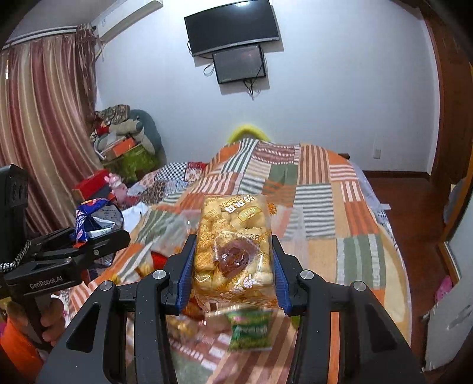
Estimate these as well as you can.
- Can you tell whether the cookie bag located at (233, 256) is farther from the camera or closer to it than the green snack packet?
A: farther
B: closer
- B
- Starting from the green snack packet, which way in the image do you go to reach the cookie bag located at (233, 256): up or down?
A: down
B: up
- B
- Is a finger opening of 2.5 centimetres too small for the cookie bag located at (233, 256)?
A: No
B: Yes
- B
